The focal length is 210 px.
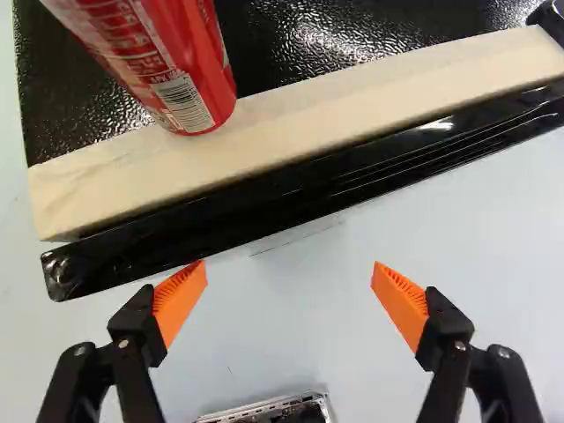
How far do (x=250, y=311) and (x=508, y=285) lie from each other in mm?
1195

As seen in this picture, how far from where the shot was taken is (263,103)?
0.487ft

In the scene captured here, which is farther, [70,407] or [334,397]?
[334,397]

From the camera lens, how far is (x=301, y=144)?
145 millimetres

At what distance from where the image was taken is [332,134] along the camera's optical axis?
0.481 ft

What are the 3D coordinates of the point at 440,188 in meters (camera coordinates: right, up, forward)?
(0.724, 0.170, 1.023)

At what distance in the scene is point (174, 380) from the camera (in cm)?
83.1

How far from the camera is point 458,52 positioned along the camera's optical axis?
0.528 ft

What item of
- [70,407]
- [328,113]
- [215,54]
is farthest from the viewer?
[328,113]

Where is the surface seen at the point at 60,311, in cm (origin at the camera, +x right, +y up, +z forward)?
(-94.2, -35.9, 83.1)

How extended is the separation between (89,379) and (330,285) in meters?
0.888

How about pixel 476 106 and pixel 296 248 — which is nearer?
pixel 476 106

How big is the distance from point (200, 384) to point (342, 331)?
1.998 feet

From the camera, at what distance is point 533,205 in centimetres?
103.0

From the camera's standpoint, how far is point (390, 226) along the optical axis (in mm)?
982

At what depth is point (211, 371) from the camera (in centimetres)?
84.6

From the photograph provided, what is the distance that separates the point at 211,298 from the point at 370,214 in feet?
2.587

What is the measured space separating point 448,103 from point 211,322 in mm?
972

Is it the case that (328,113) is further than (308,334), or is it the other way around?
(308,334)

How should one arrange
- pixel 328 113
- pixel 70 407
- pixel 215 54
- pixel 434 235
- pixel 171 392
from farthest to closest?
pixel 434 235
pixel 171 392
pixel 328 113
pixel 215 54
pixel 70 407

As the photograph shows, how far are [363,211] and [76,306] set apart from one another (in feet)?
4.218

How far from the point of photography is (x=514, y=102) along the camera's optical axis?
0.532 ft

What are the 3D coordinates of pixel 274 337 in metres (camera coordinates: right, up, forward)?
(-0.070, -0.472, 0.877)
